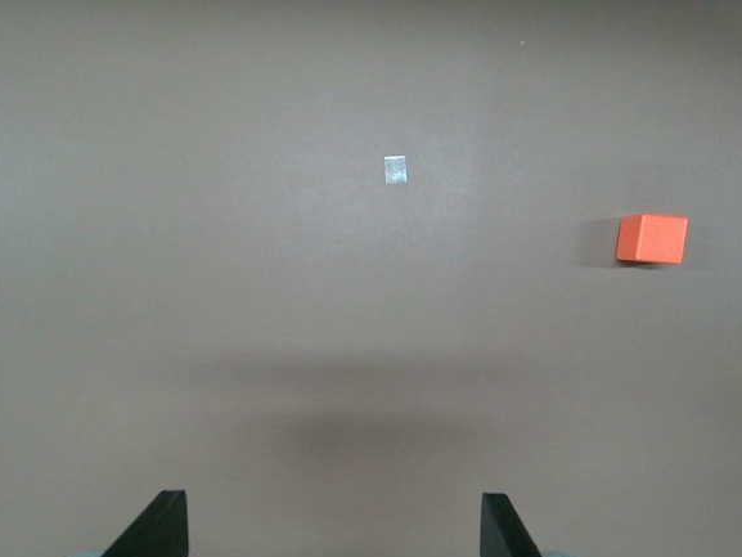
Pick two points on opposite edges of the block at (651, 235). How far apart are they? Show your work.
Actual size ≈ 5.1 cm
Edge pixels: (650, 263), (653, 214)
Apparent size = √((653 − 650)² + (263 − 214)²) = 49 px
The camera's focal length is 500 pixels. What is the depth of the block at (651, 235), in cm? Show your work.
Depth = focal length × actual size / apparent size = 500 × 5.1 / 49 = 52.0 cm
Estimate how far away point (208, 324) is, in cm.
59.4
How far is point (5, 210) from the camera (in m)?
0.58
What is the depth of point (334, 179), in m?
0.57
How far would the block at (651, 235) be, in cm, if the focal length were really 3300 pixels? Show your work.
Depth = focal length × actual size / apparent size = 3300 × 5.1 / 49 = 343.5 cm
